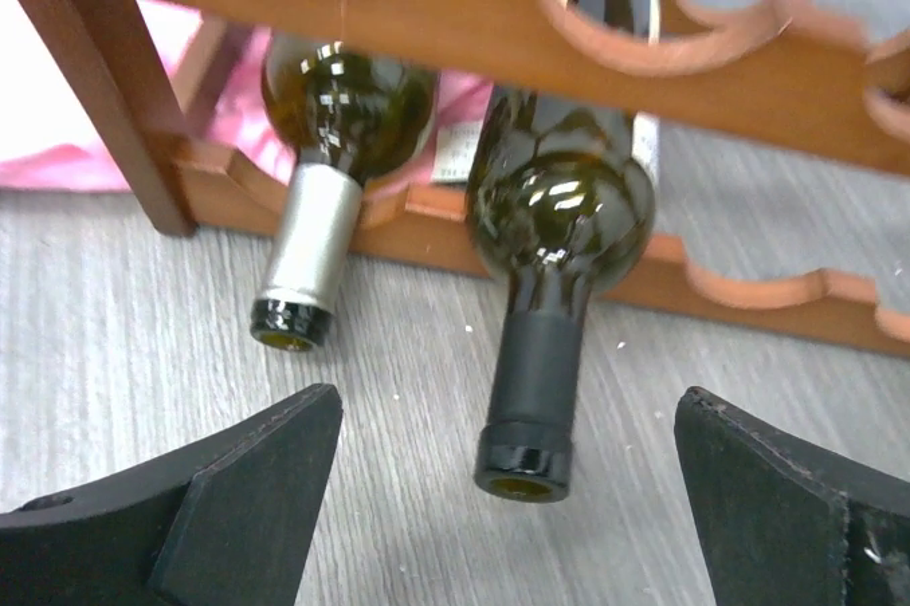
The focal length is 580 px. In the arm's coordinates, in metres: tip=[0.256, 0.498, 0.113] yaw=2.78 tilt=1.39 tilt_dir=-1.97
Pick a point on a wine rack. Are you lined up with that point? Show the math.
Wine rack: pixel (775, 54)
Going straight down, the gripper lands at: (484, 430)
Offset right in the picture ≈ 0.064 m
Offset up in the picture ≈ 0.085 m
Picture right, in the arm's axes = (cos(yaw), sin(yaw)) = (cos(2.78), sin(2.78)) = (-0.935, 0.354)
Picture up, in the arm's axes = (-sin(yaw), cos(yaw)) = (-0.354, -0.935)
Move = offset right × picture right + offset up × picture up = 0.064 × (-0.935, 0.354) + 0.085 × (-0.354, -0.935) = (-0.090, -0.057) m
Target = tip + move = (0.256, 0.498) + (-0.090, -0.057) = (0.166, 0.441) m
Length of the move = √((-0.090)² + (-0.057)²) = 0.107 m
Lined up (within 0.02 m)? 0.107 ≥ 0.02, so no
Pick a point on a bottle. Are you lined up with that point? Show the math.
Bottle: pixel (348, 101)
Going straight down, the gripper lands at: (484, 430)
Offset right in the picture ≈ -0.057 m
Offset up in the picture ≈ 0.137 m
Picture right, in the arm's axes = (cos(yaw), sin(yaw)) = (cos(2.78), sin(2.78)) = (-0.935, 0.354)
Picture up, in the arm's axes = (-sin(yaw), cos(yaw)) = (-0.354, -0.935)
Move = offset right × picture right + offset up × picture up = -0.057 × (-0.935, 0.354) + 0.137 × (-0.354, -0.935) = (0.005, -0.148) m
Target = tip + move = (0.256, 0.498) + (0.005, -0.148) = (0.261, 0.350) m
Length of the move = √(0.005² + (-0.148)²) = 0.148 m
Lined up (within 0.02 m)? 0.148 ≥ 0.02, so no
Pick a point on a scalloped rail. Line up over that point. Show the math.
Scalloped rail: pixel (819, 305)
Going straight down, the gripper lands at: (484, 430)
Offset right in the picture ≈ 0.163 m
Offset up in the picture ≈ 0.084 m
Picture right, in the arm's axes = (cos(yaw), sin(yaw)) = (cos(2.78), sin(2.78)) = (-0.935, 0.354)
Picture up, in the arm's axes = (-sin(yaw), cos(yaw)) = (-0.354, -0.935)
Move = offset right × picture right + offset up × picture up = 0.163 × (-0.935, 0.354) + 0.084 × (-0.354, -0.935) = (-0.182, -0.021) m
Target = tip + move = (0.256, 0.498) + (-0.182, -0.021) = (0.074, 0.477) m
Length of the move = √((-0.182)² + (-0.021)²) = 0.183 m
Lined up to begin with (within 0.02 m)? 0.183 ≥ 0.02, so no
